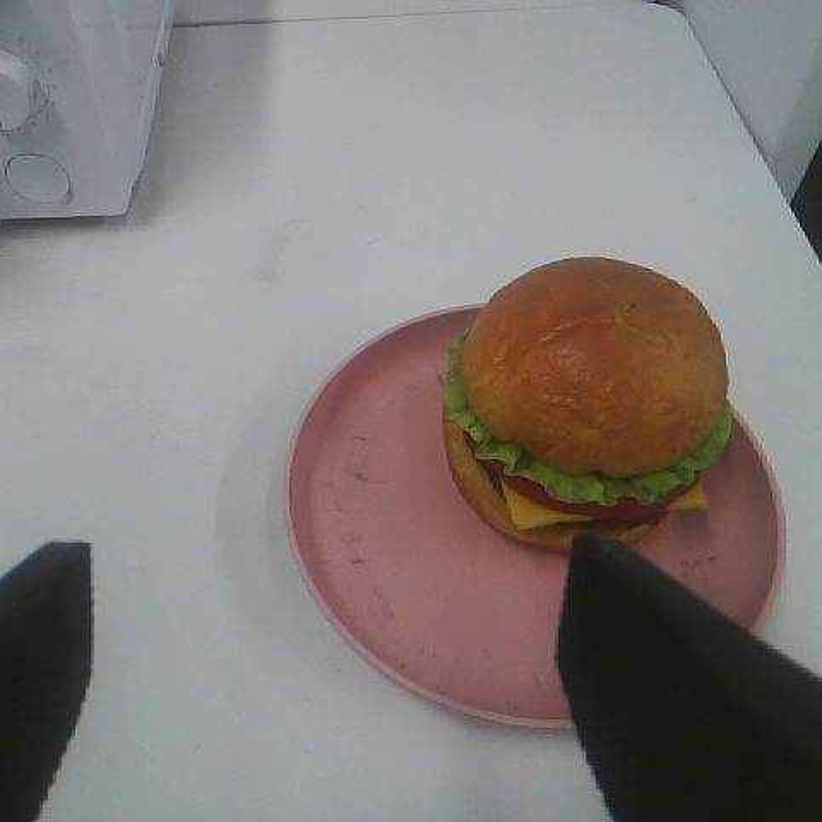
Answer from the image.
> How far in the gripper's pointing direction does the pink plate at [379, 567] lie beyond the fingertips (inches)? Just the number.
8.7
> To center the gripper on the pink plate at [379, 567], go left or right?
right
